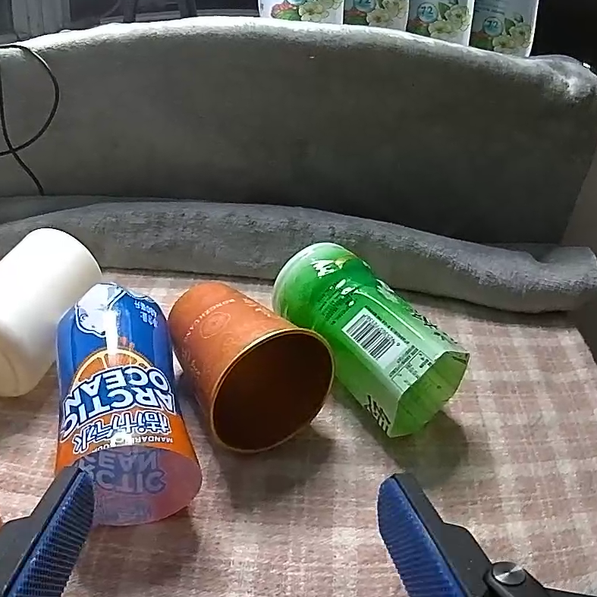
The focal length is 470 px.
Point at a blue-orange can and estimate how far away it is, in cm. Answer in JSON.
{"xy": [120, 408], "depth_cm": 18.8}
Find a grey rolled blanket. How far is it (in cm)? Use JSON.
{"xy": [230, 234], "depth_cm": 35.1}
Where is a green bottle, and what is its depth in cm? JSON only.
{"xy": [370, 340], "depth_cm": 23.4}
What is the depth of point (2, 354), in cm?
24.0
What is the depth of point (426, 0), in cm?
32.8
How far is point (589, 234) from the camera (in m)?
0.334
